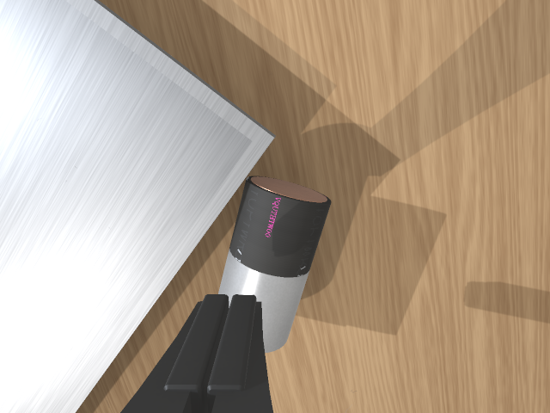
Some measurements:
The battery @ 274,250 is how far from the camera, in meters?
0.105 m
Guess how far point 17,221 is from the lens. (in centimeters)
13.7 cm
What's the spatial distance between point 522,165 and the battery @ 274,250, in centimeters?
11.0 cm
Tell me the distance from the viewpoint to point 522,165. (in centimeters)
12.9 cm
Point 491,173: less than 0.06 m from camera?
no
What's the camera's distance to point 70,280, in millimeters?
143 mm
